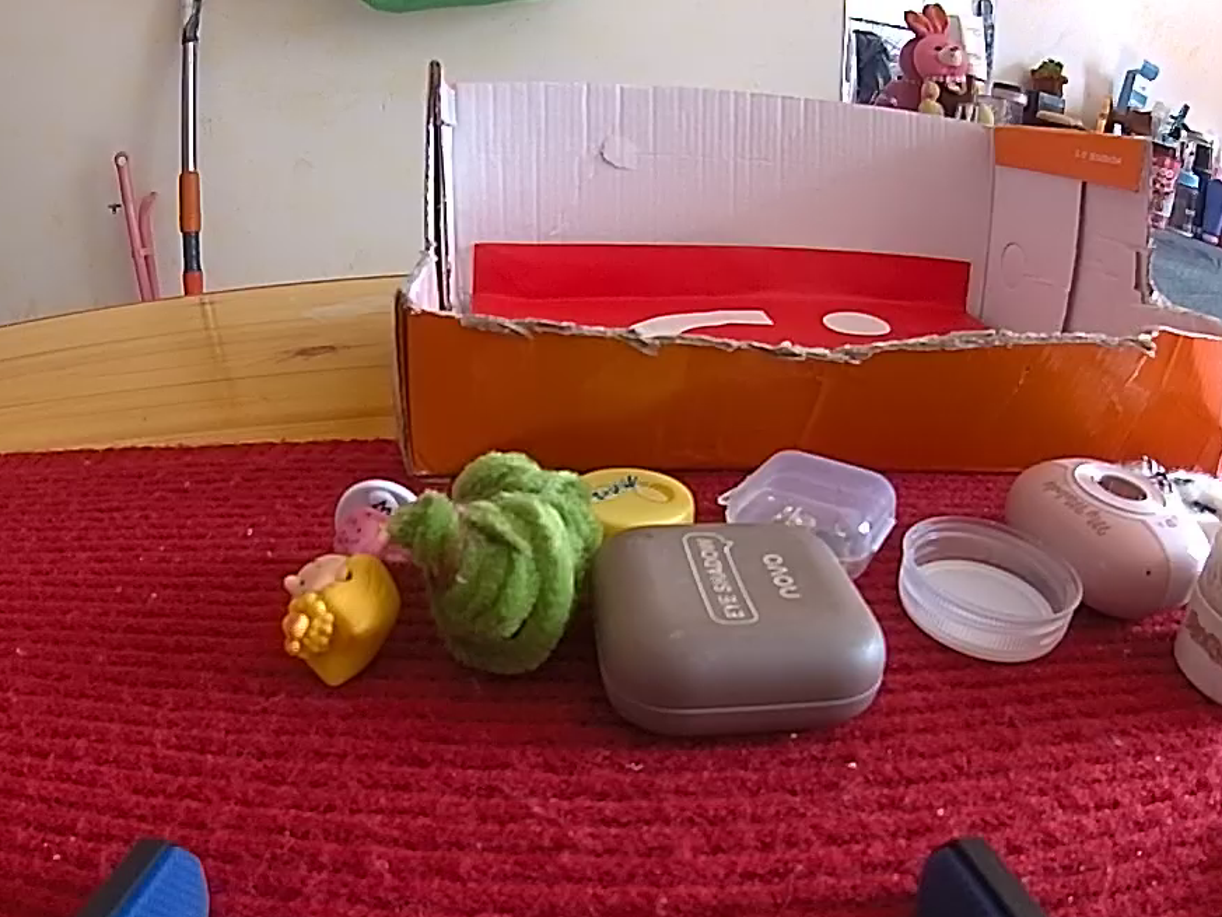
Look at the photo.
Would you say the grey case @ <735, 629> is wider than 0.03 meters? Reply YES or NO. YES
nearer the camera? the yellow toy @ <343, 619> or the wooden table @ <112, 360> yellow toy
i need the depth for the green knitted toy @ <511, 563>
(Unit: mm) 142
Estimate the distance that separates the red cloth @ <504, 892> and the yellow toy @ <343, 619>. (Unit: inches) 2.3
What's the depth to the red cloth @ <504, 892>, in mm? 112
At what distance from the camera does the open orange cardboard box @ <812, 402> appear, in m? 0.203
